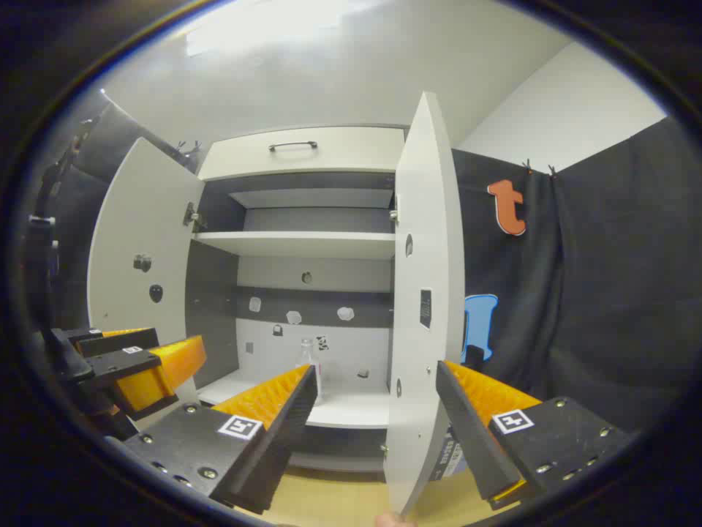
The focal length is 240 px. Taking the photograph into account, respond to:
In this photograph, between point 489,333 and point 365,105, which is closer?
point 489,333

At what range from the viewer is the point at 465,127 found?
1.834 m

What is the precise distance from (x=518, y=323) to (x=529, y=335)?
0.084 m

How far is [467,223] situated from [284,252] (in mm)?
654

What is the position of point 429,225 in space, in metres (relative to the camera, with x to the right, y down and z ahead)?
(0.080, -0.044, 0.225)

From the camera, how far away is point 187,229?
43.6 cm

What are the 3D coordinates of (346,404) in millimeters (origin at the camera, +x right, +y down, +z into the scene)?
(-19, 408, 497)

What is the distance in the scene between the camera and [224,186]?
51.8 cm

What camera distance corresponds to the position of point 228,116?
1.463 m

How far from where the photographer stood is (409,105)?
1548mm

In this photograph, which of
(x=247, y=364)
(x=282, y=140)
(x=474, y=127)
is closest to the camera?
(x=282, y=140)

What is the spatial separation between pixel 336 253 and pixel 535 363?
972mm

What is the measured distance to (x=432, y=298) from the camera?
0.206 metres

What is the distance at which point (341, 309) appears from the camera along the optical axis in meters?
0.713

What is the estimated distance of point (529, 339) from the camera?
0.687 meters

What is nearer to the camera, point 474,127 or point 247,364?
point 247,364

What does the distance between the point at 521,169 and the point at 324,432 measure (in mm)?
1356
